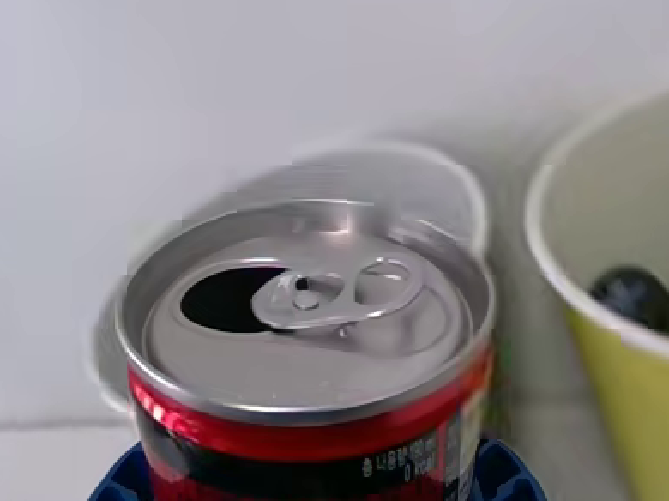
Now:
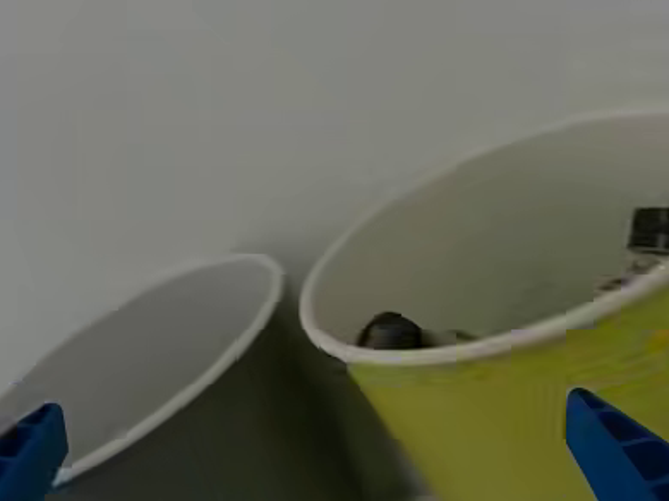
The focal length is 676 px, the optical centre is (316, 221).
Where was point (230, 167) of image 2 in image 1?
[424, 43]
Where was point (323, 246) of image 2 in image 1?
[509, 149]
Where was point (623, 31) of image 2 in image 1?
out of view
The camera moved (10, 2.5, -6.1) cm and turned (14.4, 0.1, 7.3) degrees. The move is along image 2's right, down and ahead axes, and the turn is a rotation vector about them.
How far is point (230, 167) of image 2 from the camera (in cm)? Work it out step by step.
Same point in image 1: (424, 43)
Lens distortion: small
Corrected for the turn = (424, 43) rotated by (-14.4, -0.1, -7.3) degrees = (407, 205)
Disparity in x = 407 − 230 = 177 px
Pixels from centre = 407 − 316 = 91 px
Depth = (focal length × move right − pixels from centre × move ahead) ÷ disparity = (676 × 10 − 91 × (-6.1)) ÷ 177 = (6760 − (-555.1)) ÷ 177 = 7315.1 ÷ 177 = 41.3 cm
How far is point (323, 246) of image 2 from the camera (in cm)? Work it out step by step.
Same point in image 1: (509, 149)
Lens distortion: small
Corrected for the turn = (509, 149) rotated by (-14.4, -0.1, -7.3) degrees = (508, 295)
Disparity in x = 508 − 323 = 185 px
Pixels from centre = 508 − 316 = 192 px
Depth = (focal length × move right − pixels from centre × move ahead) ÷ disparity = (676 × 10 − 192 × (-6.1)) ÷ 185 = (6760 − (-1171.2)) ÷ 185 = 7931.2 ÷ 185 = 42.9 cm
